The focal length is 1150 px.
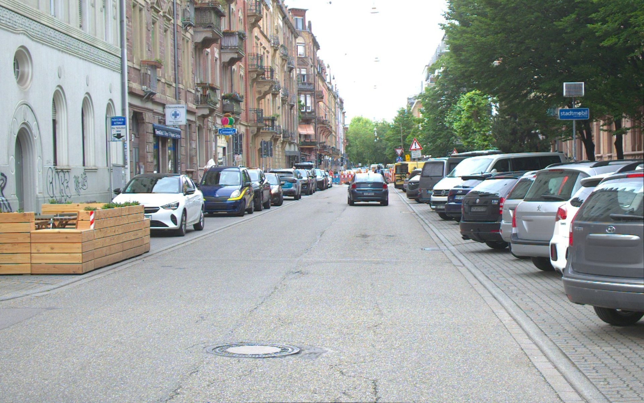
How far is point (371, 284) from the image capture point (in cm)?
1543

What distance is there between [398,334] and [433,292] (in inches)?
146

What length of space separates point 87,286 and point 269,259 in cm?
522

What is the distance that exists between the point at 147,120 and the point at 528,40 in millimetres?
13492

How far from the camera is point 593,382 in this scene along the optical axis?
8.45m

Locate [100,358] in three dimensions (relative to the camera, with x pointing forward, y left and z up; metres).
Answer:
(9.23, 1.76, -1.28)

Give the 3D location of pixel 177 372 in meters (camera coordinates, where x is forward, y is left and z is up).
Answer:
(8.70, 1.08, -1.32)

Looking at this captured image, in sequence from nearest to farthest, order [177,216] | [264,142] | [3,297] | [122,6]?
[3,297], [177,216], [122,6], [264,142]

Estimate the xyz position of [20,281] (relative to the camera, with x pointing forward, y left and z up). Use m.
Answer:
(15.65, 4.08, -1.14)

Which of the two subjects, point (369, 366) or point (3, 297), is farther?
point (3, 297)

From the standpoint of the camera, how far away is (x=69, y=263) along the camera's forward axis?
16.4m

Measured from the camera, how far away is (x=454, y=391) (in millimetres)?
8162

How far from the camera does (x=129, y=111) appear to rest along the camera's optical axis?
123 ft

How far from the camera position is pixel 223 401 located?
7.73 m

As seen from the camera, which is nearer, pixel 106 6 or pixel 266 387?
pixel 266 387

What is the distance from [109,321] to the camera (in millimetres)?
11471

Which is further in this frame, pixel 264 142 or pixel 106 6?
pixel 264 142

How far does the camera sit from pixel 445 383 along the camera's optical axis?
852cm

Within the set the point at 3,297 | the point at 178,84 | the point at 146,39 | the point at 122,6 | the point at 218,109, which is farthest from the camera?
the point at 218,109

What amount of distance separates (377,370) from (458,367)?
70cm

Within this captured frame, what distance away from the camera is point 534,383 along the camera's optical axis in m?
8.51

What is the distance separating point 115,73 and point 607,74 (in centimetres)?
1474

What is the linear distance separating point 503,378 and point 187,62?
1592 inches
